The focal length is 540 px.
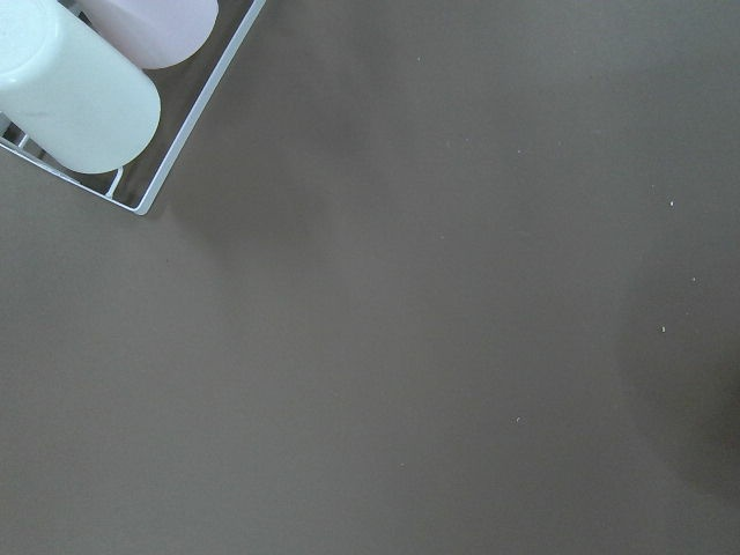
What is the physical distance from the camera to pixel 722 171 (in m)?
0.418

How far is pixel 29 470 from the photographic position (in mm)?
376

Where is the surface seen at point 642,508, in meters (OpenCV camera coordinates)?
(0.194, 0.163, 0.384)

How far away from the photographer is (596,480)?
1.264 ft

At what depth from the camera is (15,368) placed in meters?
0.384

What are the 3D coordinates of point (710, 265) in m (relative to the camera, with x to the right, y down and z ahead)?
(0.258, -0.012, 0.408)

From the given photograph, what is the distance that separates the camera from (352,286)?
0.398m

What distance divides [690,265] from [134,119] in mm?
397

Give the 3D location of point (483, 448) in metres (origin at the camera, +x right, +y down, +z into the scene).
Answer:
(0.081, 0.120, 0.386)

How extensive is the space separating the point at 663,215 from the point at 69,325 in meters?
0.450

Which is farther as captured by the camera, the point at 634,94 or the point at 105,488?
the point at 634,94

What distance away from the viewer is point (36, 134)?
271 mm

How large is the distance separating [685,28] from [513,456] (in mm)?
366

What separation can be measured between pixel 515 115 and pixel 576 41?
0.081m

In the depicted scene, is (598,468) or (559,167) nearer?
(598,468)

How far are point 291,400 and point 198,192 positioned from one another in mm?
170

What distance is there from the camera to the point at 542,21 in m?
0.429

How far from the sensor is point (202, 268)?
1.301ft

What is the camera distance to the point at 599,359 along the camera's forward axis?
1.301ft

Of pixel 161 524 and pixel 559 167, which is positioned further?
pixel 559 167

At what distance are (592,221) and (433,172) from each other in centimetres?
12.7
